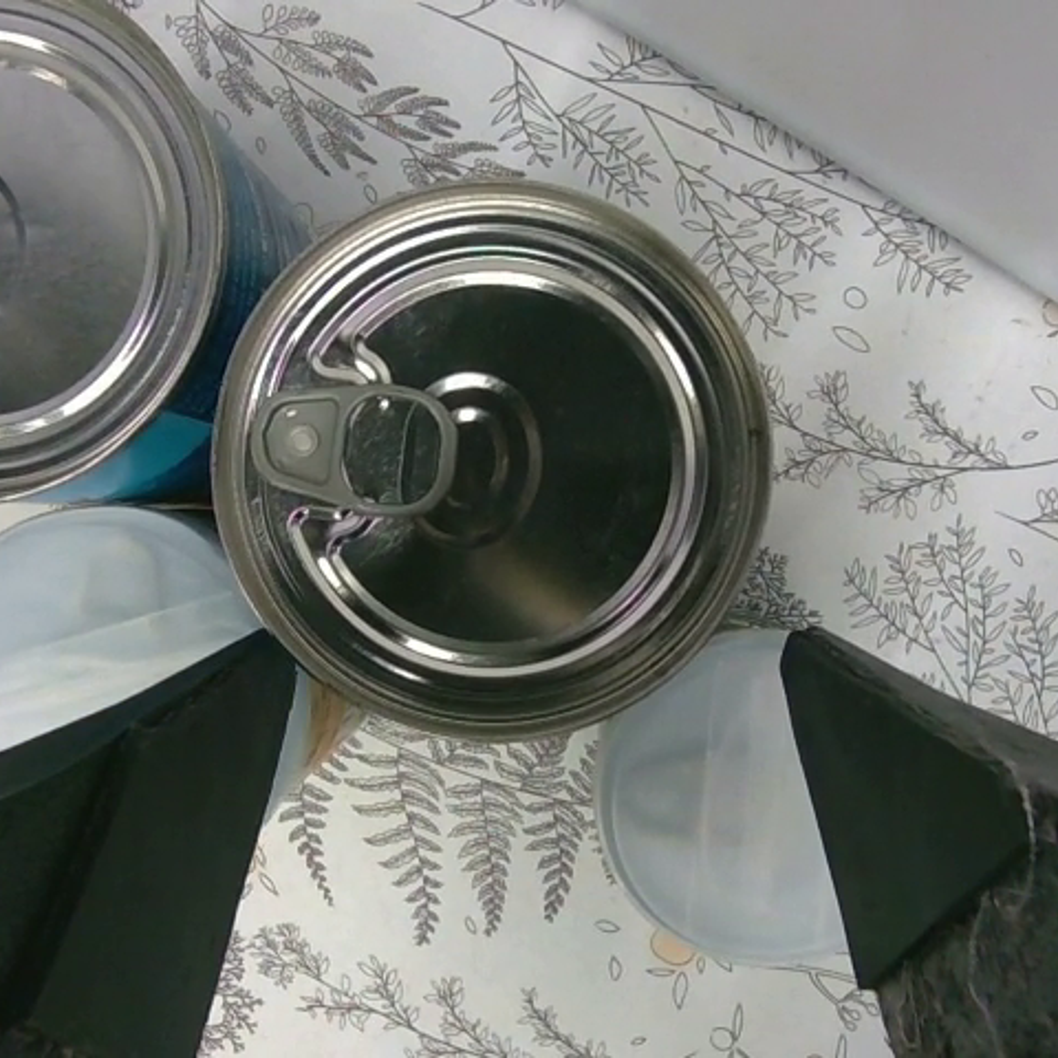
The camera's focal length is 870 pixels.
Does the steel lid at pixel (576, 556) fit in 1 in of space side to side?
nope
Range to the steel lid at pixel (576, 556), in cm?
around 13.4 cm
